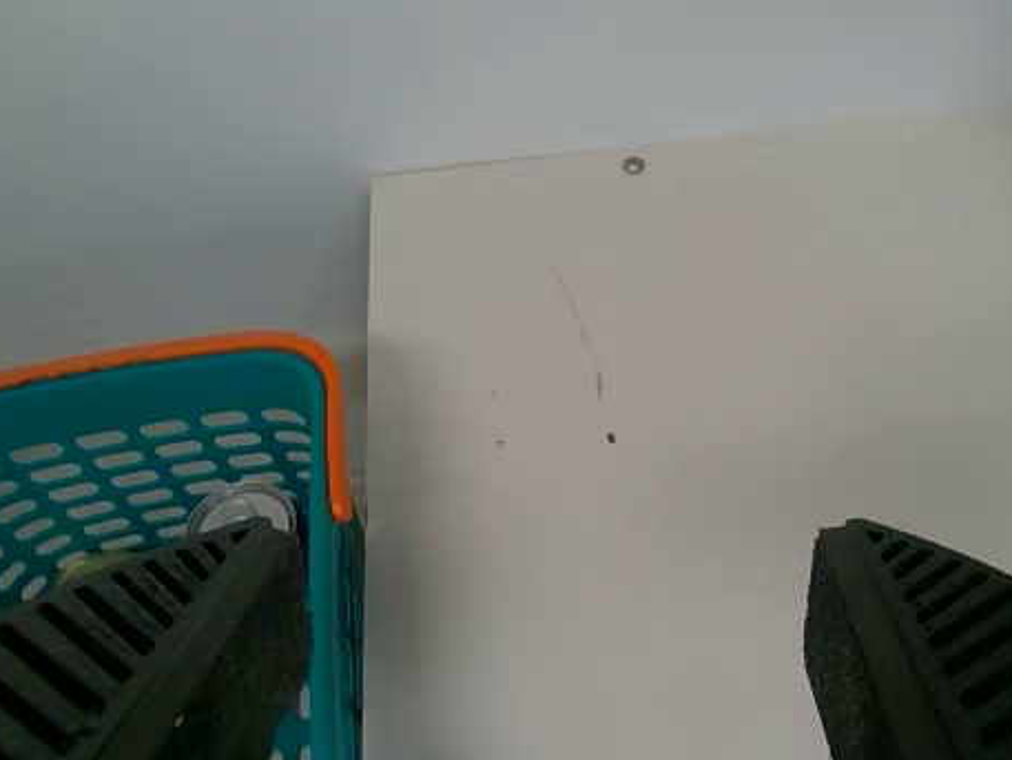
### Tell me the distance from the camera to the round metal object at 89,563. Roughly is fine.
Depth: 52 cm.

